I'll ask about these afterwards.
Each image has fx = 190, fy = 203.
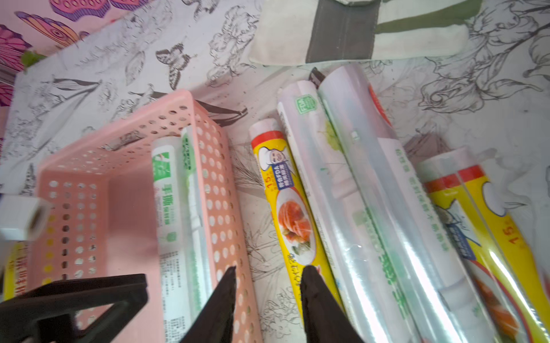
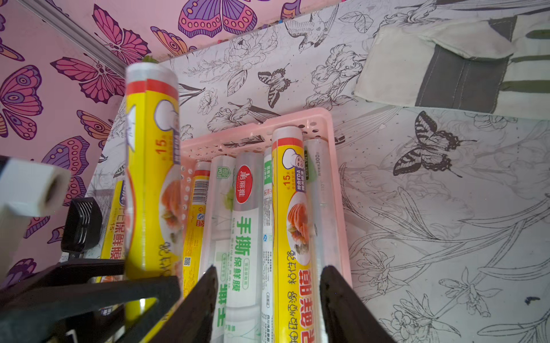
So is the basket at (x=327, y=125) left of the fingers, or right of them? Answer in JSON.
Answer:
{"result": "right"}
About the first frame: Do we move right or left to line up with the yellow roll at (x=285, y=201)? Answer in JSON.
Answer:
{"result": "right"}
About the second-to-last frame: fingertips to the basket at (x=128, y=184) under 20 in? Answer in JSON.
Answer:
{"result": true}
